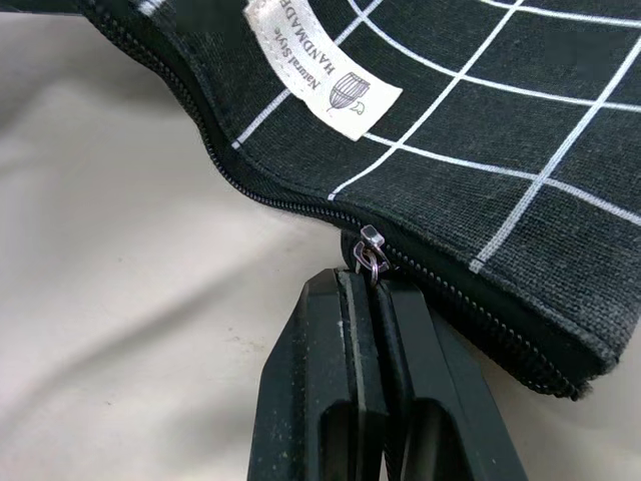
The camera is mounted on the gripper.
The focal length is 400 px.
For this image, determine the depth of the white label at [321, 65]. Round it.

about 11 cm

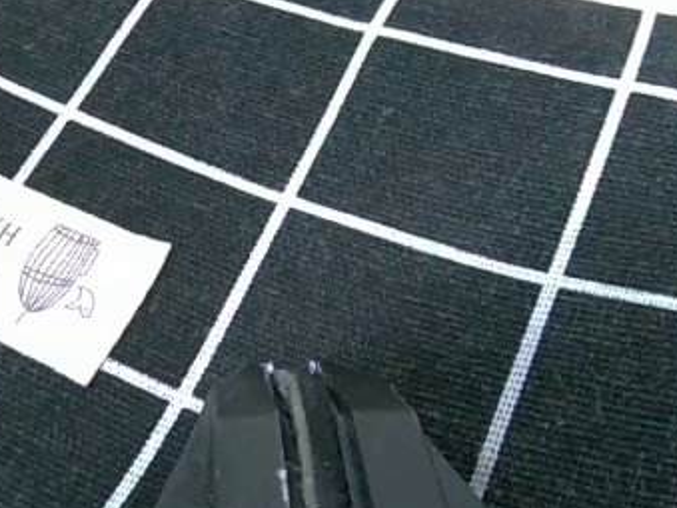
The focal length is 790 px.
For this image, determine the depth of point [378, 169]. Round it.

about 12 cm

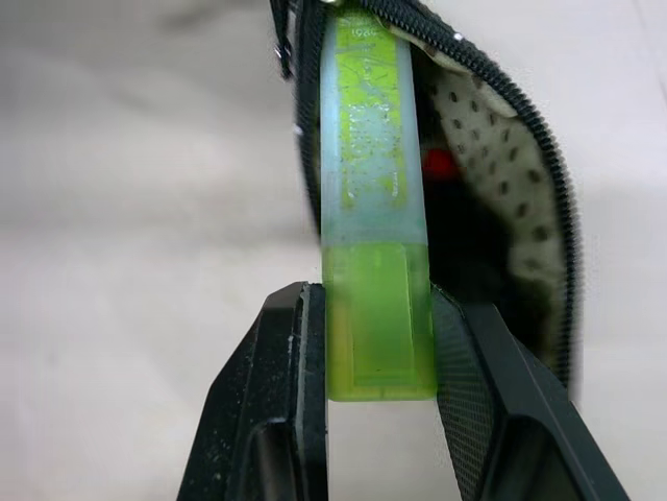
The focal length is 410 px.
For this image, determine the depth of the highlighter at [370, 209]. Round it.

about 9 cm

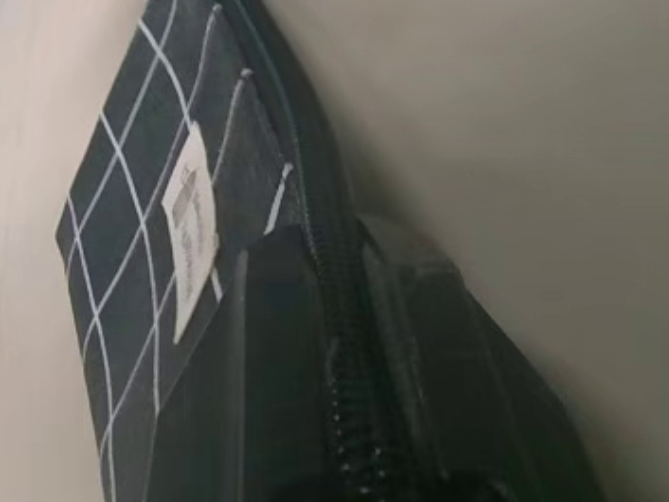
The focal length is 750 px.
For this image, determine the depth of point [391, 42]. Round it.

about 14 cm

